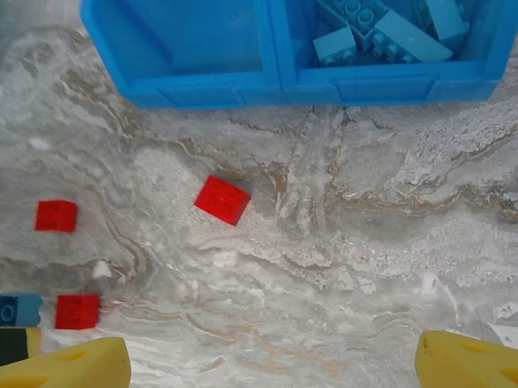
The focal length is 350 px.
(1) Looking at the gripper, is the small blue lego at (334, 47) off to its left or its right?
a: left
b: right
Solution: b
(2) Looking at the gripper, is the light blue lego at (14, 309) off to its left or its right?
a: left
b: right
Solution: a
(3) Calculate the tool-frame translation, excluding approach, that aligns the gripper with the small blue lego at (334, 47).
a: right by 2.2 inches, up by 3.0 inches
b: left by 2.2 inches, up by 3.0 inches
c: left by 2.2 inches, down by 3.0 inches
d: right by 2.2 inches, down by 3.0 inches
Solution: a
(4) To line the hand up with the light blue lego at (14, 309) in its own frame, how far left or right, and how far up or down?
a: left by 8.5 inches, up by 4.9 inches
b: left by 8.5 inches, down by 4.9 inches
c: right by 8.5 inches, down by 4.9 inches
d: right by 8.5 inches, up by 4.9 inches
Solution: b
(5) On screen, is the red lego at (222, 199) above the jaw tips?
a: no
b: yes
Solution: b
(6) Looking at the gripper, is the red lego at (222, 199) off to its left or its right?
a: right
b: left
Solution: b
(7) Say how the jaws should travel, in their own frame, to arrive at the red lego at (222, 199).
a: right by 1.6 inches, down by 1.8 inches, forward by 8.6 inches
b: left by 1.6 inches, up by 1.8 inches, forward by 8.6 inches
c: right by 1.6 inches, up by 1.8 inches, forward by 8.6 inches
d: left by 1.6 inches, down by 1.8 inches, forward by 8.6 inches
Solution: d
